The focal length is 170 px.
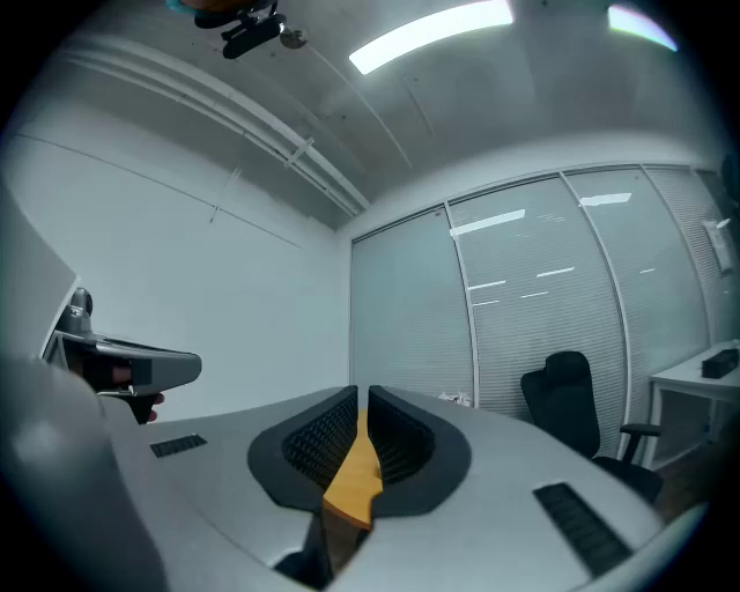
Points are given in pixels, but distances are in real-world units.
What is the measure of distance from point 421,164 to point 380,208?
2.228 feet

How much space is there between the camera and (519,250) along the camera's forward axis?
0.988m

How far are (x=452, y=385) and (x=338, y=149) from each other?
7.644 feet

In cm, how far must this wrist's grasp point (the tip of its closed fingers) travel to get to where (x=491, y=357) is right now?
122.1

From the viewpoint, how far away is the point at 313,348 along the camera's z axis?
1389 millimetres

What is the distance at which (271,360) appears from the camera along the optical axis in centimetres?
107.1

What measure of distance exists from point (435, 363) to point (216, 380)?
54.72 inches

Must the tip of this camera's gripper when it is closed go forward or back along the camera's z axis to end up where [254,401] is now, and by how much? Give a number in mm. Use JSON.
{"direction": "forward", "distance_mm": 790}

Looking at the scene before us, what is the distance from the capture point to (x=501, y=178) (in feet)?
3.630

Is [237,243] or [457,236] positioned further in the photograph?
[457,236]

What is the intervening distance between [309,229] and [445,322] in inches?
59.21

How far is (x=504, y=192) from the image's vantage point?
1098 millimetres

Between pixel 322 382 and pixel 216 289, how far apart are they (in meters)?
1.050

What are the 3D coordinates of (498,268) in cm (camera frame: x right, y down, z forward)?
(90.7, -20.0, 105.2)

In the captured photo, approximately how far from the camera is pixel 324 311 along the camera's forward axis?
5.179ft

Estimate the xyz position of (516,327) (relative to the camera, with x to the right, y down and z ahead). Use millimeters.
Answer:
(944, 195, 921)

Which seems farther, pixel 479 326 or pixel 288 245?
pixel 288 245

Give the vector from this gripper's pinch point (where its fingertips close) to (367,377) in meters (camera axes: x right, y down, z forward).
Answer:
(-0.009, 0.619, 1.284)

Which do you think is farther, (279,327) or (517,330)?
(279,327)

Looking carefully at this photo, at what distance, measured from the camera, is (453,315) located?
116.1cm

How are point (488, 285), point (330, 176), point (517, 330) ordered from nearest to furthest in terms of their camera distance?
point (517, 330), point (488, 285), point (330, 176)

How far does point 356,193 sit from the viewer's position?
1.623m

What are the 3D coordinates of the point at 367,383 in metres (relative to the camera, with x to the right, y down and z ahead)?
(-0.016, 0.719, 1.377)

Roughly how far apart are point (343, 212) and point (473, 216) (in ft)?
4.756

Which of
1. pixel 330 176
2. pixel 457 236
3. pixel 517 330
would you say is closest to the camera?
pixel 517 330

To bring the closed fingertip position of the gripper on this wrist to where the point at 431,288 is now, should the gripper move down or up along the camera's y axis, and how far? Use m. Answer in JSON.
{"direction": "up", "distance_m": 0.121}

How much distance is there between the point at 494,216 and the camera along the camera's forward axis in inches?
44.20
